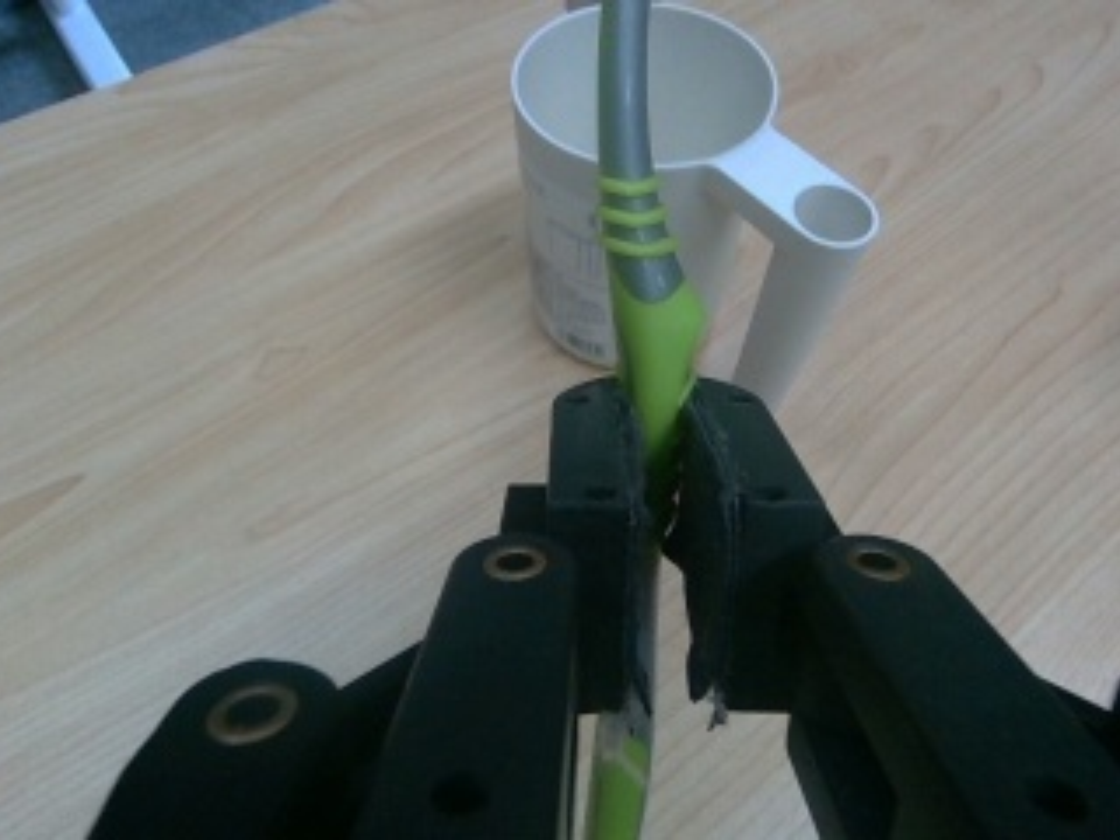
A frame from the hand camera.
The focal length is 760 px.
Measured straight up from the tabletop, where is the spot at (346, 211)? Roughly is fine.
0 centimetres
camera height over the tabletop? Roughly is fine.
23 centimetres
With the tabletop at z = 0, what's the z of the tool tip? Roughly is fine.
13 centimetres
